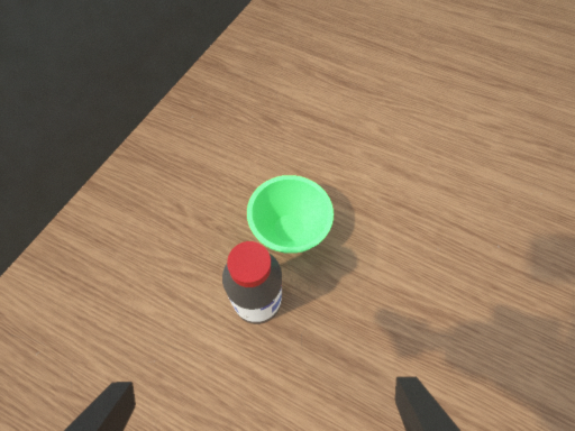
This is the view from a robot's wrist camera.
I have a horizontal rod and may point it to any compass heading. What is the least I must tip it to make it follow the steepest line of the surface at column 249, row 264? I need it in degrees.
0 degrees
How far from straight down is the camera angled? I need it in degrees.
27 degrees
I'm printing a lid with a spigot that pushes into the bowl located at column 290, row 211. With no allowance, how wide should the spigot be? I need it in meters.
0.075 meters
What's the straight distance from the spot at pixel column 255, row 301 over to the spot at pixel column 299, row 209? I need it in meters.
0.145 meters
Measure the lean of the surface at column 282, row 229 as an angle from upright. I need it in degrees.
89 degrees
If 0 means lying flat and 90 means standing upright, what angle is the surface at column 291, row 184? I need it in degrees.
69 degrees
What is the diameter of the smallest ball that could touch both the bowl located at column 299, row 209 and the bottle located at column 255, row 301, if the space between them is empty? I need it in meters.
0.018 meters
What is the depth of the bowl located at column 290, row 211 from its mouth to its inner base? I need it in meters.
0.039 meters
